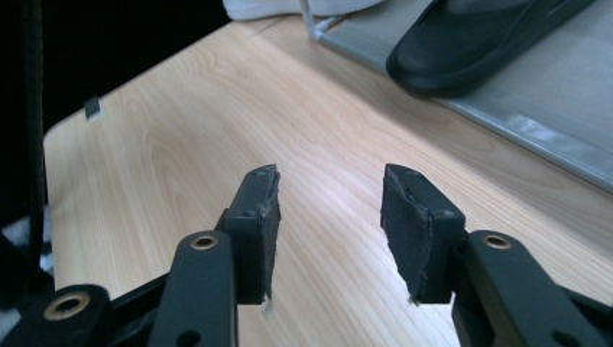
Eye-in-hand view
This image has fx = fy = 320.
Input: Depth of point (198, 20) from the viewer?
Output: 55.2 cm
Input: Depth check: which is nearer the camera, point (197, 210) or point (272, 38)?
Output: point (197, 210)
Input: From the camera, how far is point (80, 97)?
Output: 49.5 cm
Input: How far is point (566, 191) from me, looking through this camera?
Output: 20.7 cm
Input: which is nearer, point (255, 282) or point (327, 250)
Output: point (255, 282)
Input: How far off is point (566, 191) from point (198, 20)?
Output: 57.4 cm
